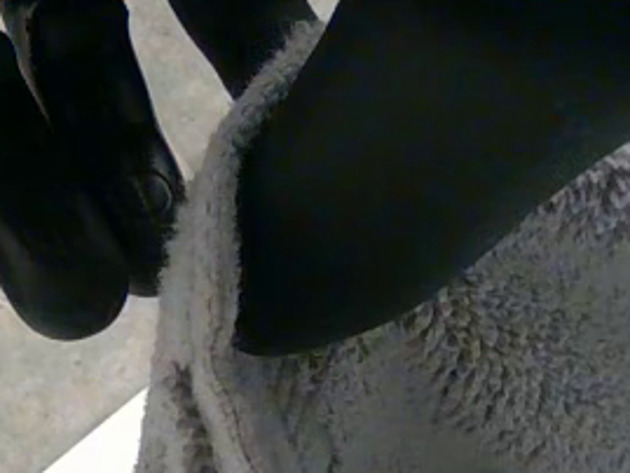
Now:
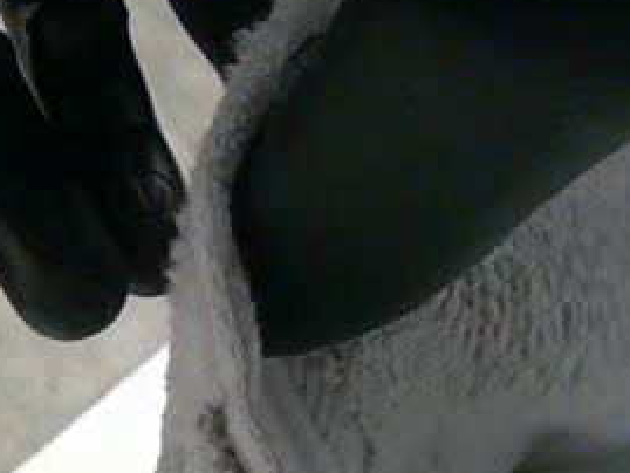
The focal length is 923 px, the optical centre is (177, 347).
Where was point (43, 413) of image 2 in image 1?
[36, 440]
